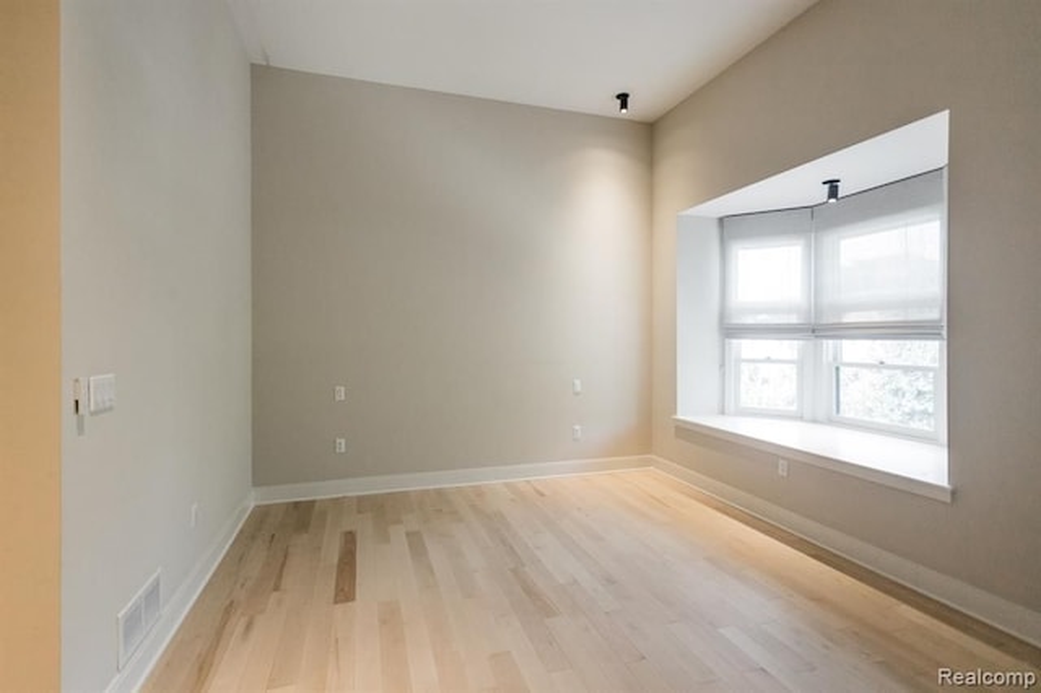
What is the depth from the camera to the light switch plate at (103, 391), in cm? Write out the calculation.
Opposite edges: (102, 374), (101, 413)
Actual span parallel to the image plane ≈ 12.7 cm
Span in pixels = √((102 − 101)² + (413 − 374)²) = 39 px
Focal length ≈ 480 px
Distance from the camera = focal length × actual span ÷ span in pixels = 480 × 12.7 ÷ 39 = 156.3 cm
